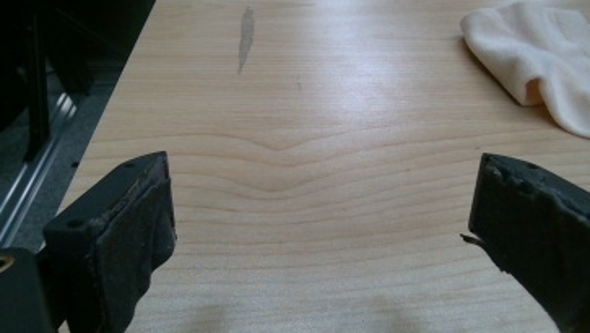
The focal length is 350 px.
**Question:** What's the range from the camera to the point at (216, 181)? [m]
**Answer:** Around 0.148m.

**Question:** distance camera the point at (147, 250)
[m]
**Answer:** Around 0.079m.

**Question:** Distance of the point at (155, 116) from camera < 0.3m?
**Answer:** Yes.

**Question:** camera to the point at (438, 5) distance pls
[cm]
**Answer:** Around 27.8cm.

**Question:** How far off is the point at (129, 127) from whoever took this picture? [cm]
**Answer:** Around 16.9cm.

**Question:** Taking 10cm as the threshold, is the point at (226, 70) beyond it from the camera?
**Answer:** Yes.

